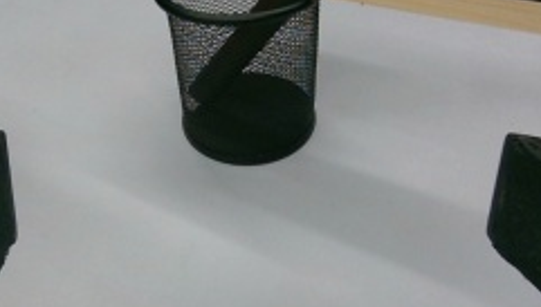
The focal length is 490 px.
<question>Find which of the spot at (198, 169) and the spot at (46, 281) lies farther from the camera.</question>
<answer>the spot at (198, 169)</answer>
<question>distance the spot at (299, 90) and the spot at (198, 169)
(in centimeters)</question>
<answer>7.3 centimeters</answer>
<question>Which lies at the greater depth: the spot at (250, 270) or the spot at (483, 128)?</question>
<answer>the spot at (483, 128)</answer>
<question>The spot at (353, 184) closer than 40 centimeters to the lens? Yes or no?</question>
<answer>yes</answer>
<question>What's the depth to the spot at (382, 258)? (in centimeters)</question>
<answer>24.1 centimeters</answer>
